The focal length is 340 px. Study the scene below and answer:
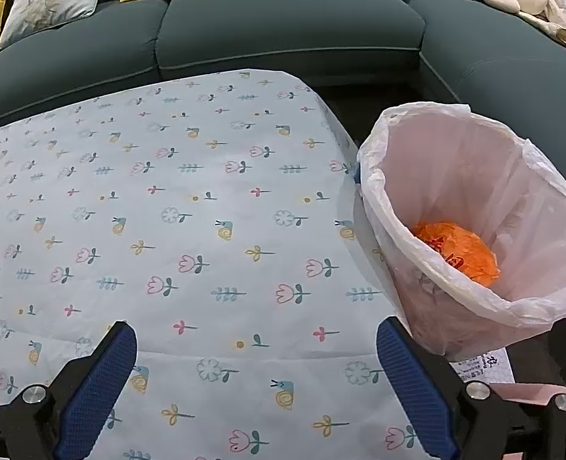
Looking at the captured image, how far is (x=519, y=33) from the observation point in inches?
26.85

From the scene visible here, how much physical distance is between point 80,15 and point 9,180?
2.614ft

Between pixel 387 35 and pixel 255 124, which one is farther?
pixel 387 35

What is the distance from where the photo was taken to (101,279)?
0.825ft

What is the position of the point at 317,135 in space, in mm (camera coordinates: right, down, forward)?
(37, -99, 348)

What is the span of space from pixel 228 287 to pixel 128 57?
2.380ft

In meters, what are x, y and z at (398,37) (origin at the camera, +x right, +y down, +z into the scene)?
(0.310, -0.497, 0.759)

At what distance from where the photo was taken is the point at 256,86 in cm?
41.2

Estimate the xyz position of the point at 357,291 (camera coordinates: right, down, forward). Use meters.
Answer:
(0.055, 0.045, 0.245)

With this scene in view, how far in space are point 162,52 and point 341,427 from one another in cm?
82.2

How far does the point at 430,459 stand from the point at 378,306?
0.386 ft

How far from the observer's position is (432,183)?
1.382 ft

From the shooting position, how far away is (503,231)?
376mm

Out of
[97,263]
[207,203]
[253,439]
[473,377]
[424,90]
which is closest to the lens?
[253,439]

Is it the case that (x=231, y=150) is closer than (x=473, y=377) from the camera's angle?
Yes

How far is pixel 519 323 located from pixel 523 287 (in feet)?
0.565

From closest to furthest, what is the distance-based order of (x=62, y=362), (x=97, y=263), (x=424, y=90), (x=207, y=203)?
(x=62, y=362), (x=97, y=263), (x=207, y=203), (x=424, y=90)

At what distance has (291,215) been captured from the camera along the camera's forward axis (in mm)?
289

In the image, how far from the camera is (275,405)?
200 mm

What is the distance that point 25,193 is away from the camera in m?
0.311

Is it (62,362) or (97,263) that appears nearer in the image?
(62,362)

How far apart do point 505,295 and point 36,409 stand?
17.83 inches

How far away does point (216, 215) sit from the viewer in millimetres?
289
